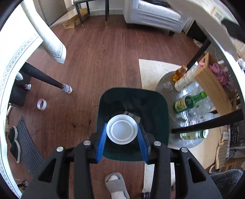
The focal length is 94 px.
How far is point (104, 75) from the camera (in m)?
0.633
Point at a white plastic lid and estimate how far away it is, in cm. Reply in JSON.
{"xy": [122, 129], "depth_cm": 12.3}
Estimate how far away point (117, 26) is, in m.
0.859
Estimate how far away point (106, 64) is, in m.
0.665
